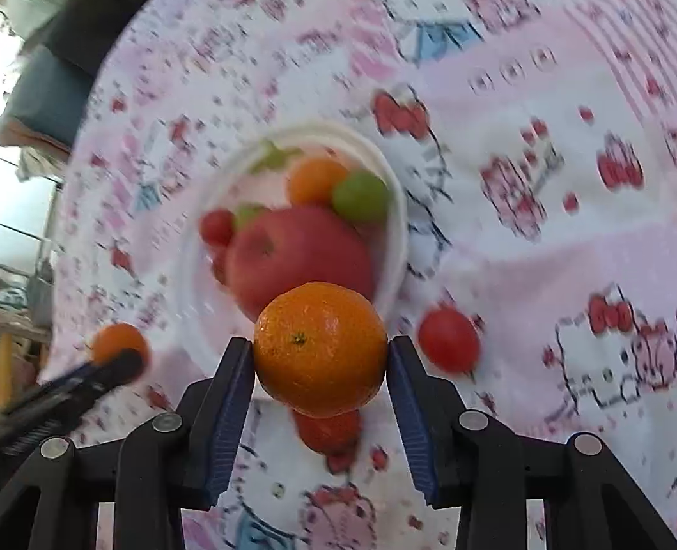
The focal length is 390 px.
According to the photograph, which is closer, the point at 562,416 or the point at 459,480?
the point at 459,480

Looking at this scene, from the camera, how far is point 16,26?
696 mm

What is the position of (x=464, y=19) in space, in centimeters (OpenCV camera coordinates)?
(9.2, -17.8, 22.6)

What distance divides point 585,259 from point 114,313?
41.7cm

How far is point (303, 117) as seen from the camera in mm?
294

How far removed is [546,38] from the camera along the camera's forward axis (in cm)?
18.9

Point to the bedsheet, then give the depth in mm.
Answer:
(624, 92), 159 mm

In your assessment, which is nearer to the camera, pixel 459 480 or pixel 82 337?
pixel 459 480

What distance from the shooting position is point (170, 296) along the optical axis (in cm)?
32.8

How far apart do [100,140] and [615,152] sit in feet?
1.847

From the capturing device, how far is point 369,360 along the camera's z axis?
0.370 feet

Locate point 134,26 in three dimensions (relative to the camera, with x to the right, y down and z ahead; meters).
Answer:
(-0.326, -0.396, 0.478)

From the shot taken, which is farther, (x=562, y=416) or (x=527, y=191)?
(x=527, y=191)

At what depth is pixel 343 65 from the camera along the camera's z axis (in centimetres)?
28.3

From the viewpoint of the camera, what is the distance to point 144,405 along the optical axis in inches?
11.72

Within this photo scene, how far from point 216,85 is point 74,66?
0.375 metres

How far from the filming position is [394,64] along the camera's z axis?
24.7cm

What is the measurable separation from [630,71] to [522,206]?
0.108m
